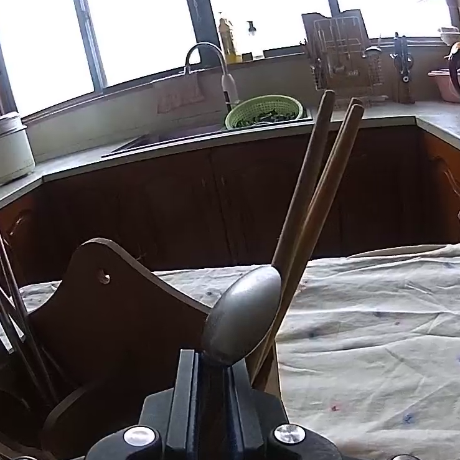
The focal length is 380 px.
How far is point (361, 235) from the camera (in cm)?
127.0
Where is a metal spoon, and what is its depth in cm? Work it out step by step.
Pixel: (243, 316)
Endpoints: (210, 361), (276, 269)
Span in the image = √((276 - 210)² + (361 - 269)²) = 113 px
Physical span ≈ 3.4 cm
Distance from the camera = focal length × physical span / span in the image = 380 × 3.4 / 113 = 11.4 cm
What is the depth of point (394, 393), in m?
0.260
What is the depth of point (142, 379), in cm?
17.0
